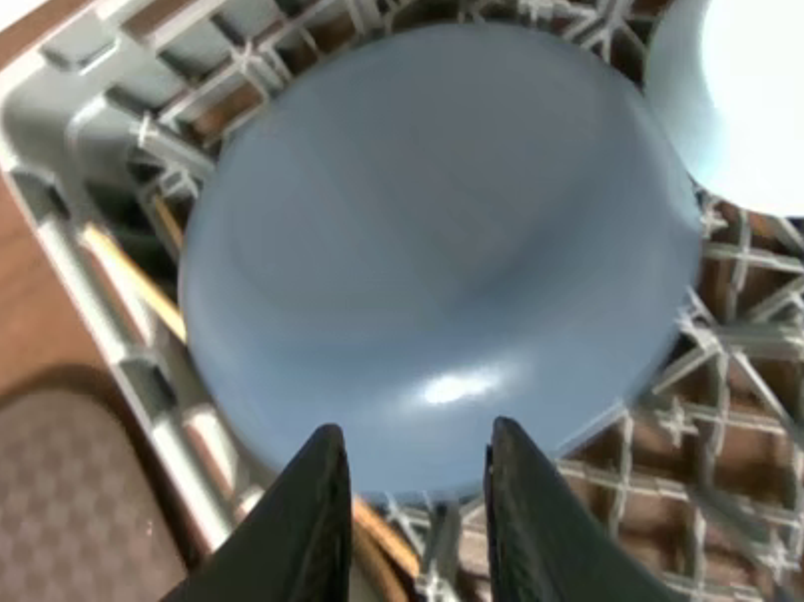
If this photo were rotated 180 degrees, would the grey rack at (795, 479) end up left of centre? -> yes
Turning the photo upside down by spinning it 180 degrees, on which side would the grey rack at (795, 479) appear, right or left? -> left
